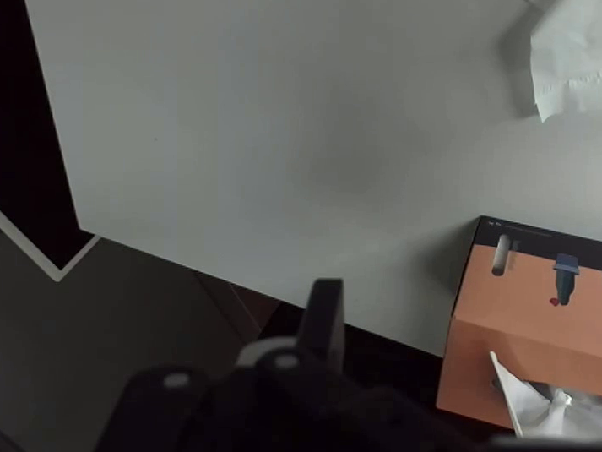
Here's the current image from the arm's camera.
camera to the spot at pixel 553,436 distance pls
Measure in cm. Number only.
38.8

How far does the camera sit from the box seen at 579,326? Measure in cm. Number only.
41.0

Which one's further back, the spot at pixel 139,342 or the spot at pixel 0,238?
spot at pixel 139,342

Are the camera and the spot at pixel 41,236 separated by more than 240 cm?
Nope

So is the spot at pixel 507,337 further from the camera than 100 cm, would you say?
Nope

